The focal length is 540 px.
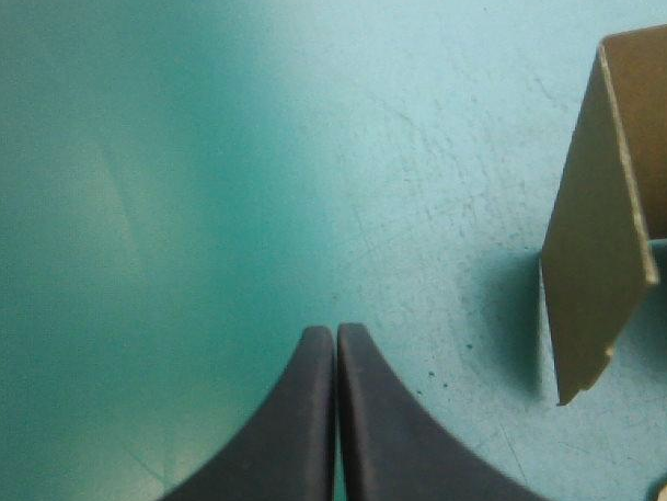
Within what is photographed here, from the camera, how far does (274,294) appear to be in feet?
1.225

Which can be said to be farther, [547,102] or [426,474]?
[547,102]

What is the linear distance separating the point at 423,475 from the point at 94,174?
0.407 meters

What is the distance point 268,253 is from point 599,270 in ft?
0.719

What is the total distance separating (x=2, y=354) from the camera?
0.383 meters

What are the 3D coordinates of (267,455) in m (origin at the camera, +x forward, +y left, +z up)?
(0.072, 0.009, -0.027)

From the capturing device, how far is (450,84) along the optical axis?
15.76 inches

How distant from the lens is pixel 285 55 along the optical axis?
1.390 ft

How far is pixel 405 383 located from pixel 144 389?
0.173 meters

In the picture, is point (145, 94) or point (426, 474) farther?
point (145, 94)

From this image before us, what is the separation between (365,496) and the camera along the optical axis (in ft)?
0.206

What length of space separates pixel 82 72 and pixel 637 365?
0.457 meters

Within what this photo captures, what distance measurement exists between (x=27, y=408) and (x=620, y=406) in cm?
37.8

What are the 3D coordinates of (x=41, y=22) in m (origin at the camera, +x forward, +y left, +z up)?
(0.458, 0.251, 0.196)

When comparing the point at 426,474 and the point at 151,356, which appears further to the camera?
the point at 151,356

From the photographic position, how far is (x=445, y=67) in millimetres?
404

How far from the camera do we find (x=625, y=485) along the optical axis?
12.63 inches

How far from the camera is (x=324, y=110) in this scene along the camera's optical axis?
0.407m

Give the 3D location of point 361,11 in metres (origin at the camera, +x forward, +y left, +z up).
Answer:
(0.427, -0.023, 0.191)

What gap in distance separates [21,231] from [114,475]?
0.191 meters

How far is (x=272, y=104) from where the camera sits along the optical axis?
41.3 centimetres
